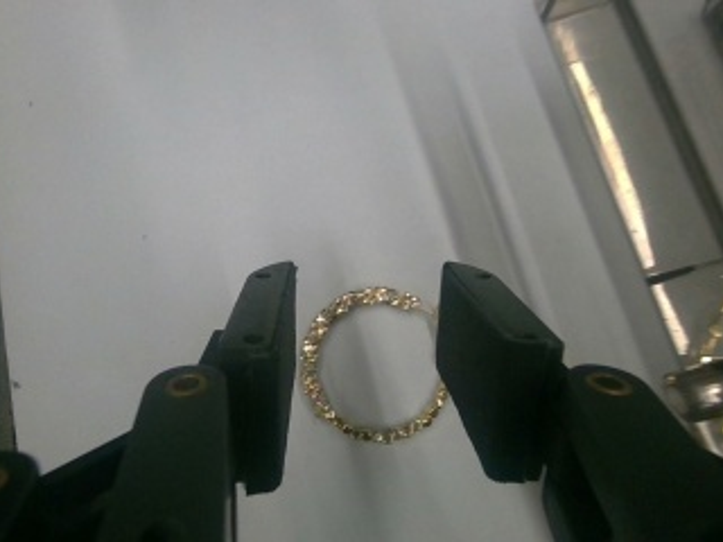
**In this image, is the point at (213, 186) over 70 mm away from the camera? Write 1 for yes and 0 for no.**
1

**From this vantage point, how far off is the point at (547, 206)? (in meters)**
Depth: 0.159 m.

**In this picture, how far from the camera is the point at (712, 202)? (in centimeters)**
About 16.3 cm from the camera.

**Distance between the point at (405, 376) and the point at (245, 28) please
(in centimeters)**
That's roughly 12.7 cm.

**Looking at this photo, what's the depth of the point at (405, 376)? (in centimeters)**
The camera is 14.4 cm from the point at (405, 376).

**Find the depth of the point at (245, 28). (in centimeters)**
About 16.5 cm.

